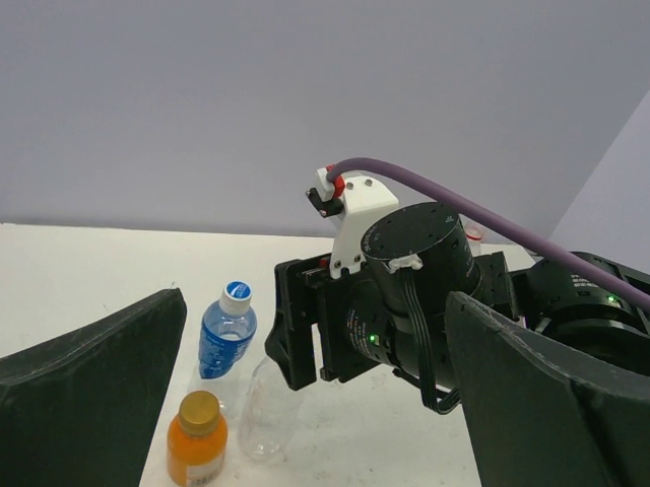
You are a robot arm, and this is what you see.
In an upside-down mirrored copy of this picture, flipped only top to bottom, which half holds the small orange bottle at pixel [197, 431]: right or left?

left

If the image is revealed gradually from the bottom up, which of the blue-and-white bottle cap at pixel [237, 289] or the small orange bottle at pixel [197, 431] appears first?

the small orange bottle

